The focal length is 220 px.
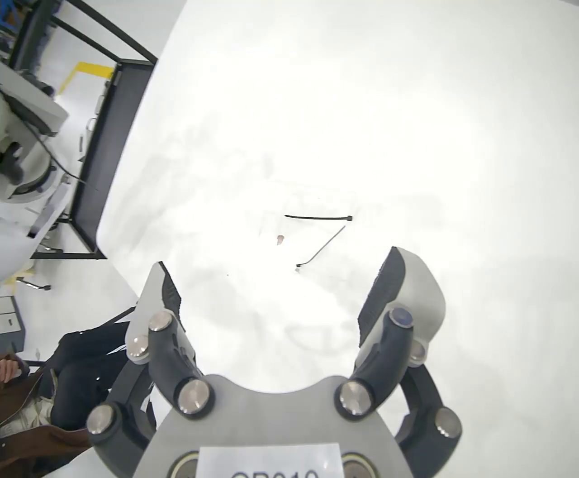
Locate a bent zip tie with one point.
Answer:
(322,247)

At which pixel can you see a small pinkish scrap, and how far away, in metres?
[280,240], 0.285 metres

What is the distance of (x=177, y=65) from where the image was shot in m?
0.40

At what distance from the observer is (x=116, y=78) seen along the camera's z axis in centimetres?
85.7

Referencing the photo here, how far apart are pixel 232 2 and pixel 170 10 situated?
68.89 inches

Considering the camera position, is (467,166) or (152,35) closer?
(467,166)

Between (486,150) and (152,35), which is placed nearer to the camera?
(486,150)

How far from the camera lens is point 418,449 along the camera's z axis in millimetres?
60

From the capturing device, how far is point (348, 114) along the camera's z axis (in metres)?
0.26

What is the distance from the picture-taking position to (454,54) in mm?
208

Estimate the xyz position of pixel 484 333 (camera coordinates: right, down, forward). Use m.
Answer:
(0.184, 0.087, 0.188)

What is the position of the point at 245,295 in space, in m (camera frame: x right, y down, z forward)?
(-0.051, 0.081, 0.304)

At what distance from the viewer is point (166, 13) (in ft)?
4.68

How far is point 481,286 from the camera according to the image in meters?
0.19

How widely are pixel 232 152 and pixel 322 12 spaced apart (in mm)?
232

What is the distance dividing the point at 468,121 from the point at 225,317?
0.37 metres

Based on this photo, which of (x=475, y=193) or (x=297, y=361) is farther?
(x=297, y=361)

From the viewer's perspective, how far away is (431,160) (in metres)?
0.21

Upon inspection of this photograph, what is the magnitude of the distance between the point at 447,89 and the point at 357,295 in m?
0.24

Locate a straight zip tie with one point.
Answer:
[319,218]
